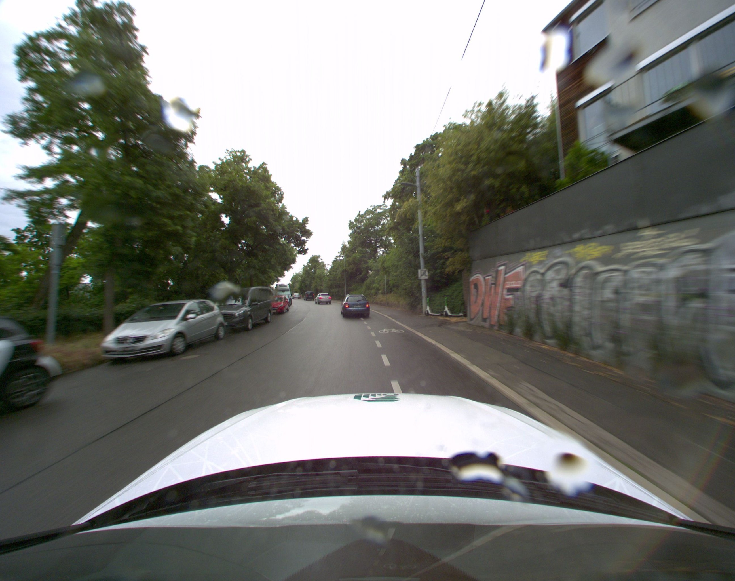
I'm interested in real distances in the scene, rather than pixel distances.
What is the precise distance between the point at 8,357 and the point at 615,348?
9.66 m

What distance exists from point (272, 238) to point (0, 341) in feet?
44.9

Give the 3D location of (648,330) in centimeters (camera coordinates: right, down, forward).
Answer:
(427, 63, 425)

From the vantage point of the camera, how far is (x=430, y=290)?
1925 centimetres

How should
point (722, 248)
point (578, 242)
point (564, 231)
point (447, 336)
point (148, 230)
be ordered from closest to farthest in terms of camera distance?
1. point (722, 248)
2. point (578, 242)
3. point (564, 231)
4. point (447, 336)
5. point (148, 230)

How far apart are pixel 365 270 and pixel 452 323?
30.4 m

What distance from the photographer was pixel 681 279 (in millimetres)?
3671

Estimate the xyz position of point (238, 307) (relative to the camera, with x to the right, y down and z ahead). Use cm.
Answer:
(-621, 87, 1269)

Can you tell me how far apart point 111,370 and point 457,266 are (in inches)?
450

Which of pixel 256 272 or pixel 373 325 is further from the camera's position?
pixel 256 272

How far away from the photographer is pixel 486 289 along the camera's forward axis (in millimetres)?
9864

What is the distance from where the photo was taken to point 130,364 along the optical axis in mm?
6863

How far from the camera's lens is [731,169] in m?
3.34

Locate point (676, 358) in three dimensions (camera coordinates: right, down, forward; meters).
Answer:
(4.21, 0.95, 3.82)

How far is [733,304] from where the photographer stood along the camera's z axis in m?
3.08

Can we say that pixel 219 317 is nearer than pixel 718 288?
No

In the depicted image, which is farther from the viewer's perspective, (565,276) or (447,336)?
(447,336)

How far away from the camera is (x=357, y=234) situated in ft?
133

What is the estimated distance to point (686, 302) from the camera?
3.77 metres

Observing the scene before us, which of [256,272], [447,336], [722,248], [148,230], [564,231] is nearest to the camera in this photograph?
[722,248]

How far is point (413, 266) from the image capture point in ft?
58.1

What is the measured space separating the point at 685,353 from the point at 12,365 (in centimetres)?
982

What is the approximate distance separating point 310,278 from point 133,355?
206 feet
